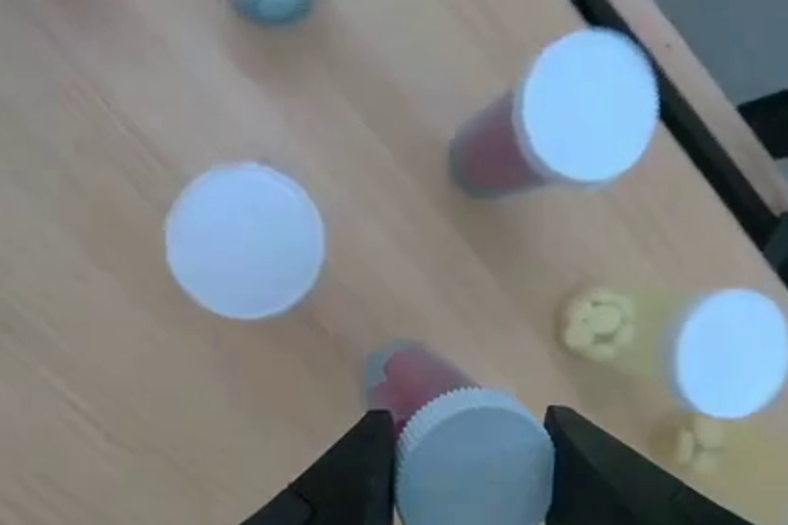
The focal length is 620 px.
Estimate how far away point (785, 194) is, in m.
0.223
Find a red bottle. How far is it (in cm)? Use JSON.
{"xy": [585, 107], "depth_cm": 11.0}
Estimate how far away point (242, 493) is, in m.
0.172
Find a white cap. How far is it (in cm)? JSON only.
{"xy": [244, 242], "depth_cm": 10.3}
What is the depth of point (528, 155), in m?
0.113
